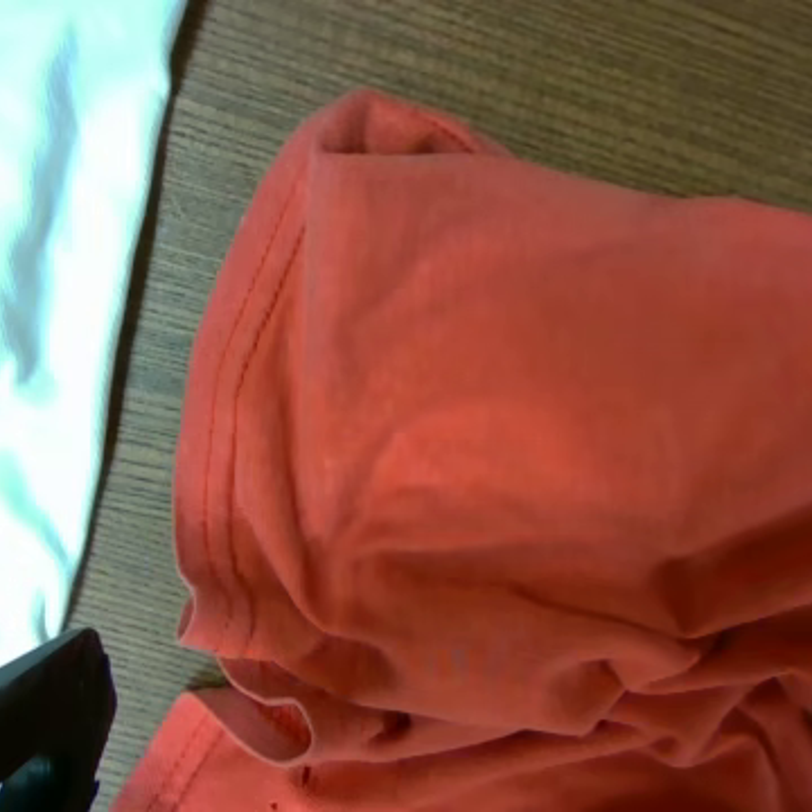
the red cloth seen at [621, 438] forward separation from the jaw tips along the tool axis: 9.7 cm
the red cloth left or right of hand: right
